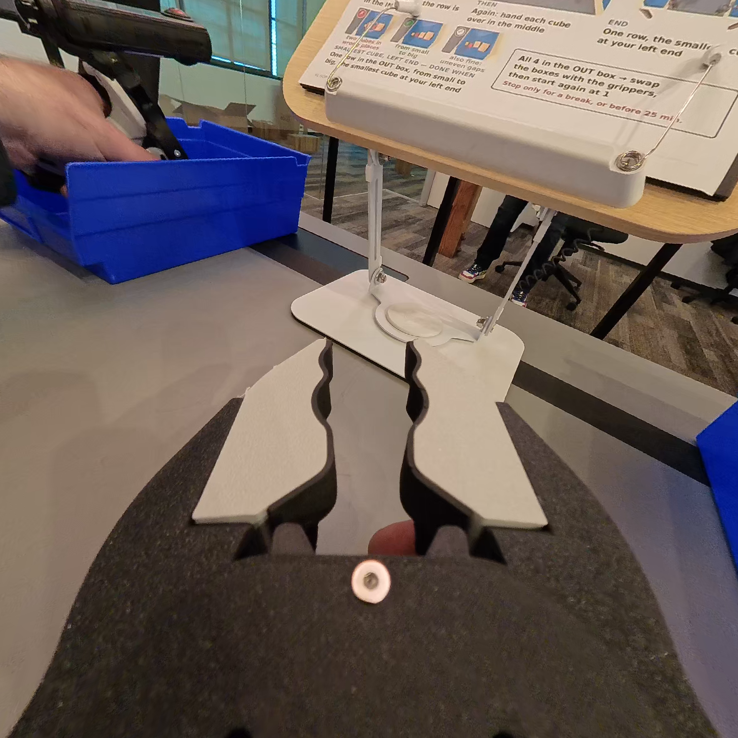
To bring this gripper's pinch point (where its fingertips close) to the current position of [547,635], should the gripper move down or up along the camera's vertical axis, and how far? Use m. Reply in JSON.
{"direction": "down", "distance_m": 0.048}

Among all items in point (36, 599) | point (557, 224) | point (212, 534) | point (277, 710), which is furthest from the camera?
point (557, 224)

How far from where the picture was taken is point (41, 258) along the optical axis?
303mm

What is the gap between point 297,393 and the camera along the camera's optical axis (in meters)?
0.094

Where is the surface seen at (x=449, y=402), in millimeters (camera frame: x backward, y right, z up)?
(-92, 24, -10)

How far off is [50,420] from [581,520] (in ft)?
0.858

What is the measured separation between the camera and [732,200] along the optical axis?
160mm

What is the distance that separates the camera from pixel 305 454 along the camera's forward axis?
7.5 cm

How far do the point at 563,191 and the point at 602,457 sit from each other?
199 mm

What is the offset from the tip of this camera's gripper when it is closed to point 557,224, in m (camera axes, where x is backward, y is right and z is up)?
(-1.677, 1.105, 0.838)

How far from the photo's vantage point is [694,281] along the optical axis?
3271 mm

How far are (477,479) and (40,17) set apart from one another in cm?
41.2

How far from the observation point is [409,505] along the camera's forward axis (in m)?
0.077

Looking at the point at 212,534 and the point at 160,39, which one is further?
the point at 160,39

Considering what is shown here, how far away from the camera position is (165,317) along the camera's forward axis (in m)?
0.273

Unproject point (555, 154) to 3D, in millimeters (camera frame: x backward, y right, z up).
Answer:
(-168, 102, 117)

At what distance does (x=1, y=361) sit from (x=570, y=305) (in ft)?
8.932

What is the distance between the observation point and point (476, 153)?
0.630 ft

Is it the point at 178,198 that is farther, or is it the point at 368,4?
the point at 178,198

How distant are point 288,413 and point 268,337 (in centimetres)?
20.8

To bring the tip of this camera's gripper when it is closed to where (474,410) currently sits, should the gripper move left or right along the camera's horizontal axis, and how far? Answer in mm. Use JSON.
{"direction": "right", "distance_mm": 30}

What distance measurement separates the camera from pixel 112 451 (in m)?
0.177

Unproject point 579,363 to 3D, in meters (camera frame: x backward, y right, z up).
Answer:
(-0.347, 0.236, 0.006)

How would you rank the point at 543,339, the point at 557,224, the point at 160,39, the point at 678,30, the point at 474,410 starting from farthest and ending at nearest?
the point at 557,224 > the point at 543,339 > the point at 160,39 > the point at 678,30 > the point at 474,410

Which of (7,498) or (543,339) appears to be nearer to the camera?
(7,498)

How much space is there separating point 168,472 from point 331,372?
6.8 cm

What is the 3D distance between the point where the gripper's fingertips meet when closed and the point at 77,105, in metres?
0.314
